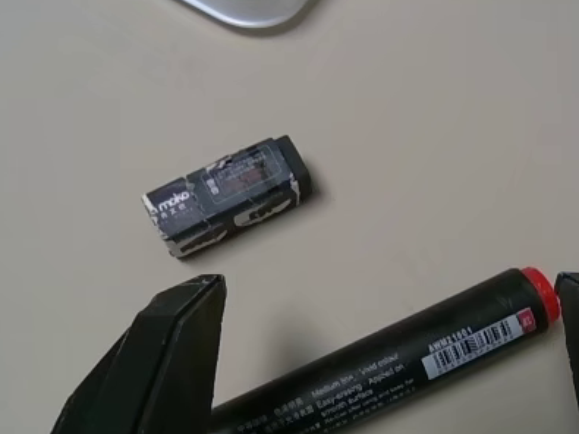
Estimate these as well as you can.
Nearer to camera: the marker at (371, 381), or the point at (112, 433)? point at (112, 433)
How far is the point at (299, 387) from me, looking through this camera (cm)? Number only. 13.6
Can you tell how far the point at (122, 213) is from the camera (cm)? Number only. 17.2
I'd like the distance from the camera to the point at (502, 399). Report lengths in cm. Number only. 14.1
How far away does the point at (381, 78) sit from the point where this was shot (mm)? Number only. 182
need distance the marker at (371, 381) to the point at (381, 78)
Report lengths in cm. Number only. 9.6
